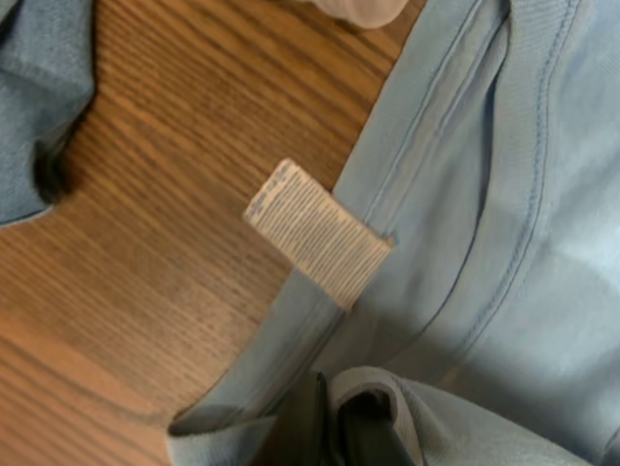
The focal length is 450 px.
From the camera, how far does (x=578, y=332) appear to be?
14.5 centimetres

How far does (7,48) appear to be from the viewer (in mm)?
146

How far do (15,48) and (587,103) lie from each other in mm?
179

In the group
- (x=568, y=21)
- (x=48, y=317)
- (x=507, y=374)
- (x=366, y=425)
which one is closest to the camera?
(x=366, y=425)

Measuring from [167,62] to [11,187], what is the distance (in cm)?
6.1

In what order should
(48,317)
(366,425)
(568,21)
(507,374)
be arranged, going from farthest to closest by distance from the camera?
(48,317), (507,374), (568,21), (366,425)

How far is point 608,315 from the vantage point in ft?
0.465

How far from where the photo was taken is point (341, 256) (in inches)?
6.00

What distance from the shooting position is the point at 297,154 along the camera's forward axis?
5.81 inches

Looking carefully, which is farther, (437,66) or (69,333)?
(69,333)

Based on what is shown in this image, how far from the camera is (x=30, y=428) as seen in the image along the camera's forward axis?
19.0 cm

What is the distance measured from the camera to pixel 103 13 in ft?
0.482

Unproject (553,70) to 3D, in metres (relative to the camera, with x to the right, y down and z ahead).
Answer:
(0.073, -0.049, 0.129)

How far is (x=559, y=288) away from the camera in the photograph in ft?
0.467

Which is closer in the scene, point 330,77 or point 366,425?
point 366,425

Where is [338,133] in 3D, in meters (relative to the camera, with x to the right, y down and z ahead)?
(0.010, -0.032, 0.144)

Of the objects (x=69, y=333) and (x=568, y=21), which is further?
(x=69, y=333)

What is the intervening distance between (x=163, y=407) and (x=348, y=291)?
89mm

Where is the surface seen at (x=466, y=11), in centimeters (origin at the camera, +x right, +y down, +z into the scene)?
(4.6, -6.6, 12.9)

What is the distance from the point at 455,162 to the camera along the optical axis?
13.9 centimetres

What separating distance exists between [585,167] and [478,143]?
0.034 meters

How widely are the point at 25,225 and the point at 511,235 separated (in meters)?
0.172

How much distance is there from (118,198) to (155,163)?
0.76 inches
